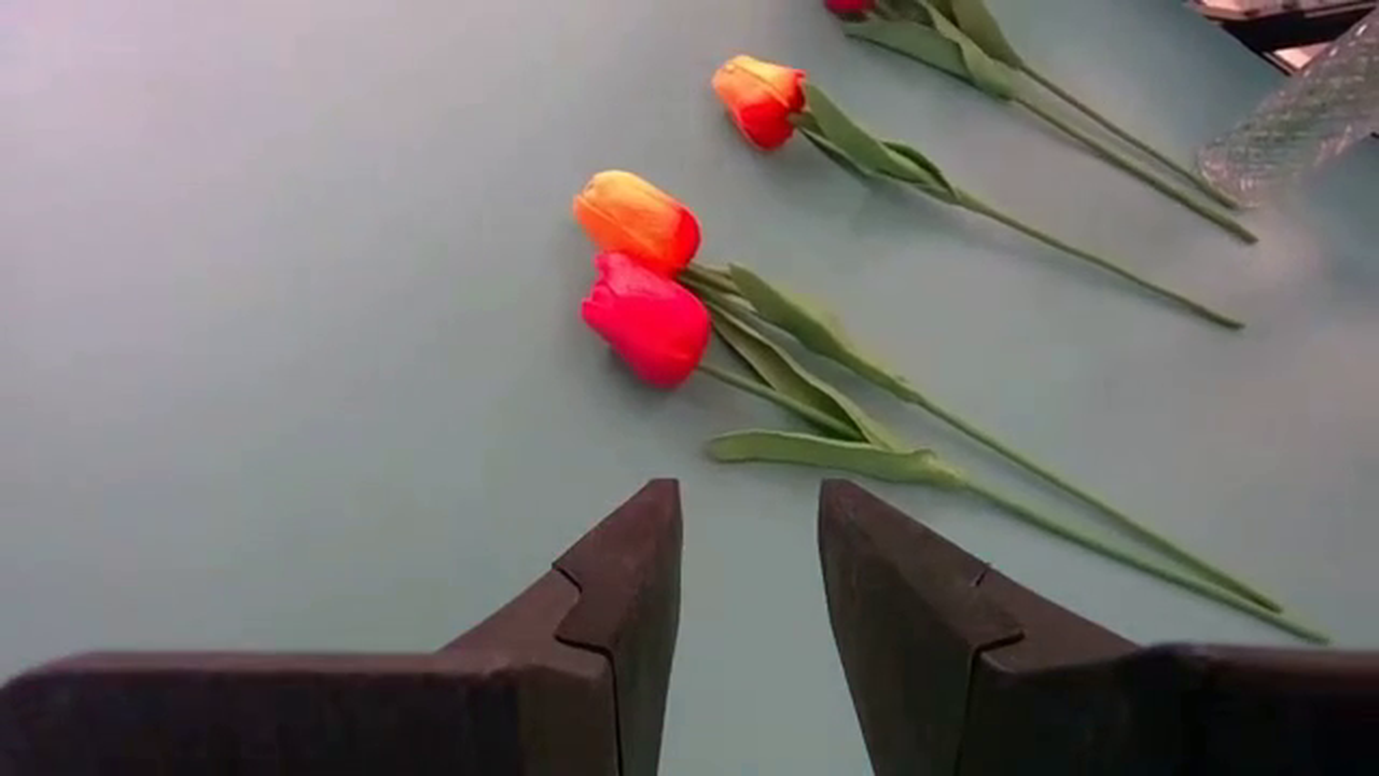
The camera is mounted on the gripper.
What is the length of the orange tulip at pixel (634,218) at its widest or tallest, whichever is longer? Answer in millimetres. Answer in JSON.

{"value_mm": 43}

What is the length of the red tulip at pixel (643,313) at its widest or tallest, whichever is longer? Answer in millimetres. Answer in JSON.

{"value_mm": 41}

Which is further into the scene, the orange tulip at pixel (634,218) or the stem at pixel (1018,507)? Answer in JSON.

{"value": "stem"}

